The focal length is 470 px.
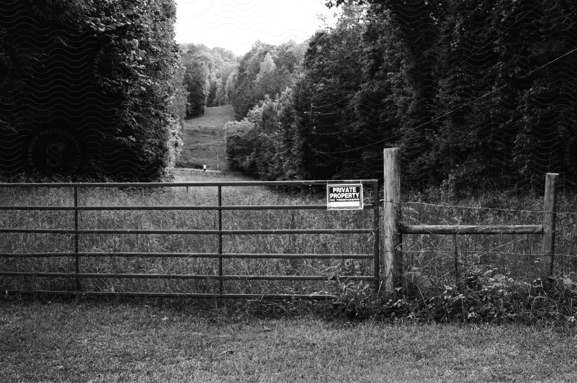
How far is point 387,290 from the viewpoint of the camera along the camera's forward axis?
556cm

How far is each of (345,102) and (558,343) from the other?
109 feet

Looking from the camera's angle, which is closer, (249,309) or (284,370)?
(284,370)

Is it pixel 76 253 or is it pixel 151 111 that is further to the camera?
pixel 151 111

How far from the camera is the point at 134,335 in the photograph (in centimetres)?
502

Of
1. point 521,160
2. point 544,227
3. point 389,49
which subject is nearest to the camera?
point 544,227

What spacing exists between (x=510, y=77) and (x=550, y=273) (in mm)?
14815

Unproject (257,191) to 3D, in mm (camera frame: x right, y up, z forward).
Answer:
(-1513, 8, 23078)

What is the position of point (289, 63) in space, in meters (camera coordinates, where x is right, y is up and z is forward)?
(0.12, 19.66, 72.62)

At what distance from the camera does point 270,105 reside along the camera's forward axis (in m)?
58.4

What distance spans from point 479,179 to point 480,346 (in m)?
15.9

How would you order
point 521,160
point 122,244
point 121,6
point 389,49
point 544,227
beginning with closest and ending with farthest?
point 544,227 < point 122,244 < point 521,160 < point 121,6 < point 389,49

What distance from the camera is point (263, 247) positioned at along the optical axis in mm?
6961

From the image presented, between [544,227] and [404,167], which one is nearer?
[544,227]

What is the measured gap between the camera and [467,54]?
20.7 metres

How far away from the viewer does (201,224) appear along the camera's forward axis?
344 inches

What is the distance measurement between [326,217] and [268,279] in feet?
10.9

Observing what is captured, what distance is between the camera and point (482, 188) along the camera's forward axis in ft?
62.3

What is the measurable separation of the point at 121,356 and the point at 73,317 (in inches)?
55.2

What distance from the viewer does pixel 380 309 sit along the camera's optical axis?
541cm

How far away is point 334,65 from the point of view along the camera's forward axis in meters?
36.6

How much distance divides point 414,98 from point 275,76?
5072cm

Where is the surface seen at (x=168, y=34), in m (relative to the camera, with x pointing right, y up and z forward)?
(-9.01, 11.72, 35.31)
